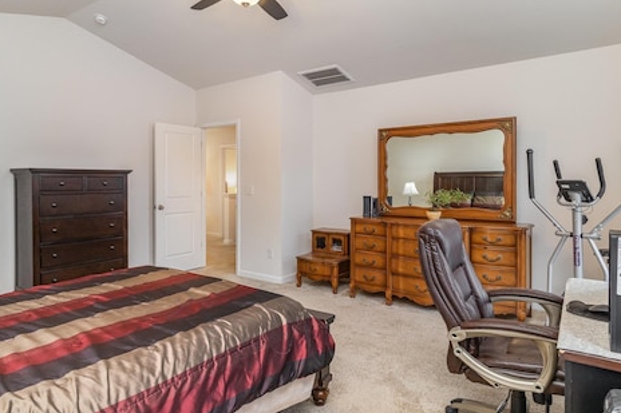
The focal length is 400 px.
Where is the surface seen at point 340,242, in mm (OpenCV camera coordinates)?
(356, 434, 4934)

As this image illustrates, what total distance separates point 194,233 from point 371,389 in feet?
12.5

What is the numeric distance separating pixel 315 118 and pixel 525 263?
10.0ft

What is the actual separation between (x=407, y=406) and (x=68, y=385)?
1.80m

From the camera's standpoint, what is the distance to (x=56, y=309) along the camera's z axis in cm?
187

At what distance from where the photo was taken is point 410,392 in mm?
2494

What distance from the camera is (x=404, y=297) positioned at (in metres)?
4.29

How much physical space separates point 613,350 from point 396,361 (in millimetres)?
1842

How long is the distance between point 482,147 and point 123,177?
382 centimetres

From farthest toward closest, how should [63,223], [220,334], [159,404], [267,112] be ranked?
1. [267,112]
2. [63,223]
3. [220,334]
4. [159,404]

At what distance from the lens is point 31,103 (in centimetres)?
404

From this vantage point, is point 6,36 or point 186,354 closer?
point 186,354

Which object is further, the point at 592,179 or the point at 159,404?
the point at 592,179

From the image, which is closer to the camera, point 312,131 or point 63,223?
point 63,223

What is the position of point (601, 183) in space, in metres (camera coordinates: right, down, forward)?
(2.20, -0.18, 3.17)

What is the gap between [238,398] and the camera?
1661mm

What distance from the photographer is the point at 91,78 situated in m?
4.50

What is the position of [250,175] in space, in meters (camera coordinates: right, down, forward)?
(-0.79, -0.41, 5.19)

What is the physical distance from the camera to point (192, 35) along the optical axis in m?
4.21

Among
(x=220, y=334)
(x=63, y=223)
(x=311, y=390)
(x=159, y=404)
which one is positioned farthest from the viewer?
(x=63, y=223)

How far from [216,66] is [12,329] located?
155 inches

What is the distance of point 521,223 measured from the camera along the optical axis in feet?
13.5

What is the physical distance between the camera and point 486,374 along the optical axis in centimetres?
183
